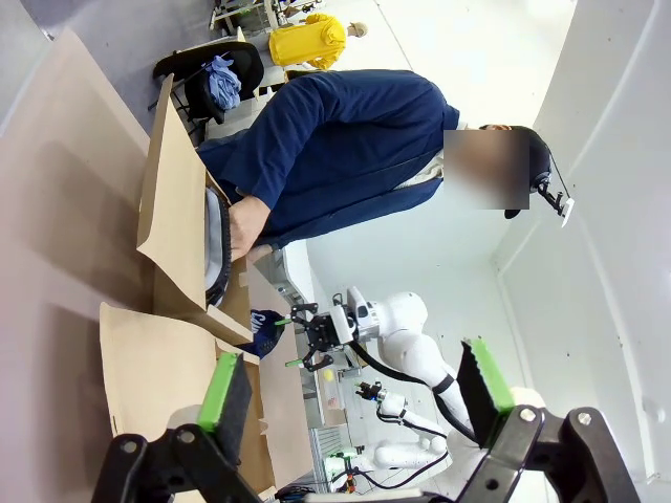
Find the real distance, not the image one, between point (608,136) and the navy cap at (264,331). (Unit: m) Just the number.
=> 2.64
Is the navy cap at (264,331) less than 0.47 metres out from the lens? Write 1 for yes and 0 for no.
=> 0
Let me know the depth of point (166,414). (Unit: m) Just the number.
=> 0.33
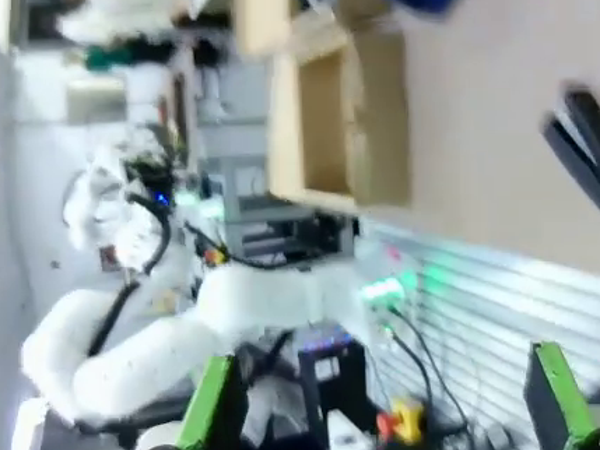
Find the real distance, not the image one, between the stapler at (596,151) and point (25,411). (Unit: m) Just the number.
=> 4.94
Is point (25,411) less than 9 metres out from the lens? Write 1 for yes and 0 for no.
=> 1
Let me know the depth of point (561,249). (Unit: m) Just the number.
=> 0.44
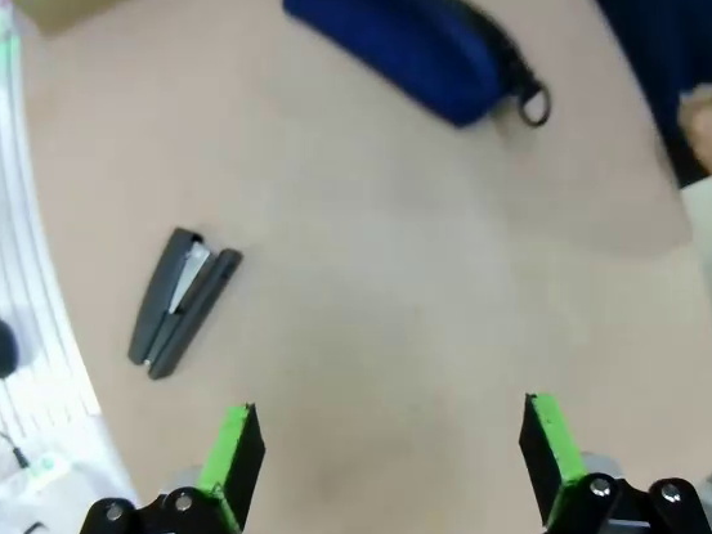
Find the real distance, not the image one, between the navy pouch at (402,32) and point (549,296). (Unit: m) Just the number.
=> 0.25
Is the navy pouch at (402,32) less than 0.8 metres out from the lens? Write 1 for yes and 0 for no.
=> 1
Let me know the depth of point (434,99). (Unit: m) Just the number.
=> 0.36
